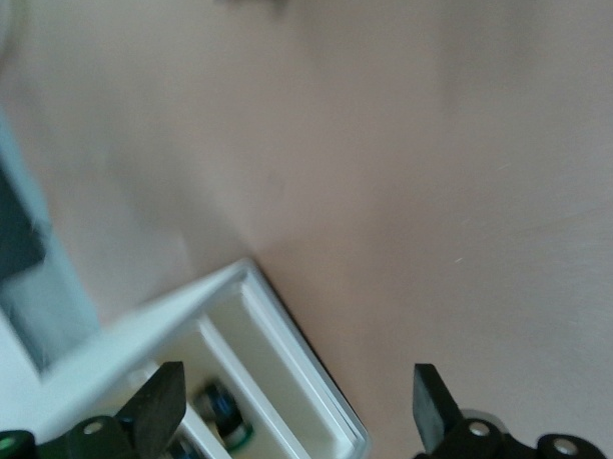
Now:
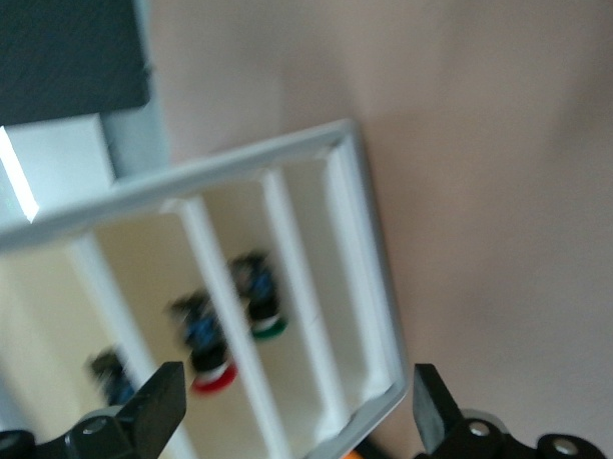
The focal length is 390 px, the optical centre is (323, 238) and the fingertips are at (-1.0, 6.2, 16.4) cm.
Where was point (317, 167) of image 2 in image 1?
[235, 300]
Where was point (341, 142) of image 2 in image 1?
[245, 275]
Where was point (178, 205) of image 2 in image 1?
[140, 376]
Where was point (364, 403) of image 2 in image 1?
out of view
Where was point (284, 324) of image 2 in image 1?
[252, 429]
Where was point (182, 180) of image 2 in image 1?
[139, 357]
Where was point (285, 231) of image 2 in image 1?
[226, 359]
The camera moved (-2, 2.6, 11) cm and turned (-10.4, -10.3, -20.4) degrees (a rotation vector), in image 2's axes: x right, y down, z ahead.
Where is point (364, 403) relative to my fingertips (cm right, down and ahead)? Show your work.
Same point in image 1: out of view, so can't triangulate
Estimated depth ≈ 38.9 cm
Right of the camera = (x - centre x) * depth / focal length = (364 - 323) * 38.9 / 390 = 4.1 cm
Down from the camera = (y - centre y) * depth / focal length = (403 - 238) * 38.9 / 390 = 16.5 cm
Offset = (right, down, depth) - fingertips = (4.1, 16.5, 38.9) - (-1.0, 6.2, 16.4) = (5.1, 10.3, 22.5) cm
Would the fingertips close on that exact spot? no
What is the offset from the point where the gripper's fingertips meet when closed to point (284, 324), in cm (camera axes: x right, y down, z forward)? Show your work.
Same point in image 1: (252, 429)
Lens distortion: small
Without the rotation = (252, 429) rotated by (10.4, 10.3, 20.4) degrees = (279, 324)
Shift in x = 279 - 284 = -5 px, too small to triangulate
Estimated depth ≈ 36.7 cm
Right of the camera = (x - centre x) * depth / focal length = (284 - 323) * 36.7 / 390 = -3.7 cm
Down from the camera = (y - centre y) * depth / focal length = (324 - 238) * 36.7 / 390 = 8.1 cm
Offset = (right, down, depth) - fingertips = (-3.7, 8.1, 36.7) - (-1.0, 6.2, 16.4) = (-2.7, 1.9, 20.3) cm
Would the fingertips close on that exact spot? no
